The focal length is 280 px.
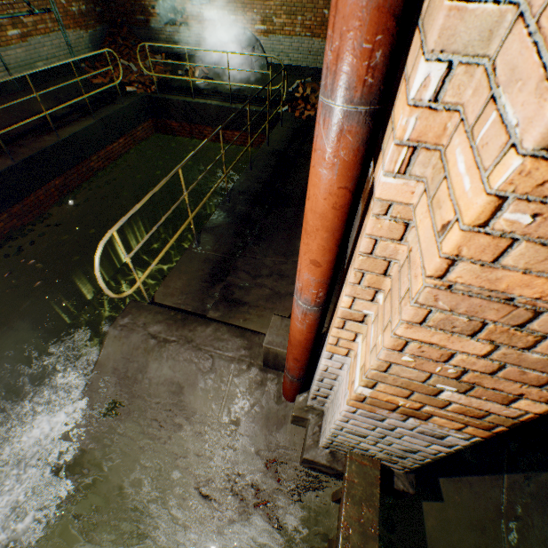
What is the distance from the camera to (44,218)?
6.69m

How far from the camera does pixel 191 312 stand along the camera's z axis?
3.60m

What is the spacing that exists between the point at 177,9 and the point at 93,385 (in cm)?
1159

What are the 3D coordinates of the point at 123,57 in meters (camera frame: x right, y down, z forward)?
(-5.19, -7.49, 9.81)

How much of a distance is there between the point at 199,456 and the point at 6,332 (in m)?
6.88

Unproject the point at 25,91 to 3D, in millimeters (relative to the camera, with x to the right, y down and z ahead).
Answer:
(-6741, -4961, 7691)

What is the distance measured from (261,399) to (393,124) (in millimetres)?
2582

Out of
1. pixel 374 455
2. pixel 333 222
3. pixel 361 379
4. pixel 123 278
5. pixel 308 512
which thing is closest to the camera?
pixel 333 222

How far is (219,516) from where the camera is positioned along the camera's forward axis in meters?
2.34

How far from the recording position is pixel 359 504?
194 cm

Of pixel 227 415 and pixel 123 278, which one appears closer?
pixel 227 415

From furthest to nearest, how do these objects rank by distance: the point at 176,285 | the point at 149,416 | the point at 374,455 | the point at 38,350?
the point at 38,350 → the point at 176,285 → the point at 149,416 → the point at 374,455

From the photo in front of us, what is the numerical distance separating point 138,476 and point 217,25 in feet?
39.0

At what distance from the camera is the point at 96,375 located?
2978mm

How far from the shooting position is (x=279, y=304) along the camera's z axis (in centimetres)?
343

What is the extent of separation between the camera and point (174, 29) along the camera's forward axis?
31.4ft

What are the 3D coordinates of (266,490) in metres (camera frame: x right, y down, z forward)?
(-0.07, 1.87, 2.45)

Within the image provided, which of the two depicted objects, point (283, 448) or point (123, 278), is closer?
point (283, 448)

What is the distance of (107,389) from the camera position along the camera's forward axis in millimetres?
2918

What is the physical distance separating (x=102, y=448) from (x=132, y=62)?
472 inches

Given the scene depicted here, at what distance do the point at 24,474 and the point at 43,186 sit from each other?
6576 mm

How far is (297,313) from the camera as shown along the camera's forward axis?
1.69 metres

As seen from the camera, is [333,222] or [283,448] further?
[283,448]
